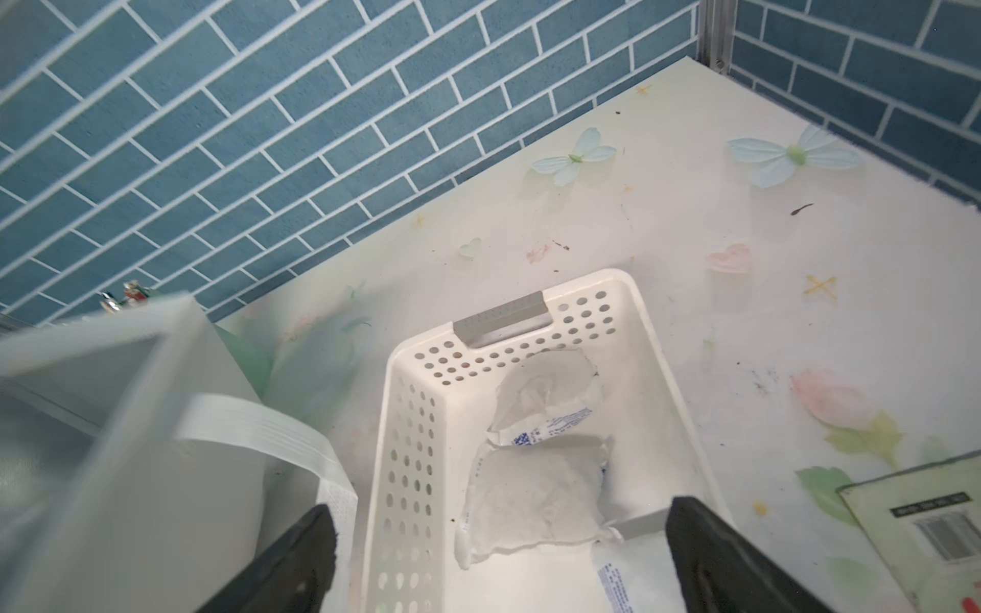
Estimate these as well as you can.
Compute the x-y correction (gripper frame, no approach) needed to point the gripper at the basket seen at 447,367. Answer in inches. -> You'd move 1.9 inches left and 3.9 inches down.
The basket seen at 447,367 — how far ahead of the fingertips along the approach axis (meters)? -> Something like 0.214 meters.
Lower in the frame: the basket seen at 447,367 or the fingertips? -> The fingertips are lower in the frame.
